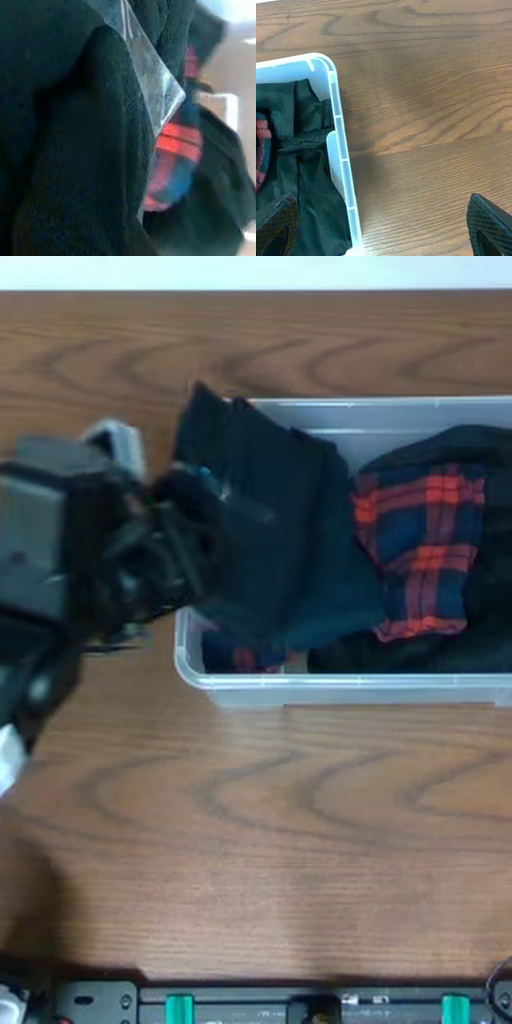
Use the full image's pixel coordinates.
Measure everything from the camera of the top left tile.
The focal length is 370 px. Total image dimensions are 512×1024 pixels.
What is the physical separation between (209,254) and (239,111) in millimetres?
162

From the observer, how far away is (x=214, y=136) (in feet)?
1.227

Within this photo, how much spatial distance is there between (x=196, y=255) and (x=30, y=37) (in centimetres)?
28.7

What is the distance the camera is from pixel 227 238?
1.142 ft

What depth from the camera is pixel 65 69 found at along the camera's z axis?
0.290ft

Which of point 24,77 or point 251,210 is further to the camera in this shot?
point 251,210

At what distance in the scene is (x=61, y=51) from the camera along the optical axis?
0.088 metres

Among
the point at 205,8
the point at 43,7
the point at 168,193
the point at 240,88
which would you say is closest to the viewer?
the point at 43,7

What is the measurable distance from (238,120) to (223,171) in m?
0.079

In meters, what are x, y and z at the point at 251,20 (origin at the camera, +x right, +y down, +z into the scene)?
(0.134, -0.118, 0.424)

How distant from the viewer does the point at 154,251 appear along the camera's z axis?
7.4 cm

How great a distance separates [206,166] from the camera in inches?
13.85

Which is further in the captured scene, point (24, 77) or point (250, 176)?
point (250, 176)

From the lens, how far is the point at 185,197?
1.075 ft

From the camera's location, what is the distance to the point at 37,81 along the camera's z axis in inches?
3.31

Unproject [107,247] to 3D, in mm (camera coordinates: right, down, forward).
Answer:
(-4, 21, 68)
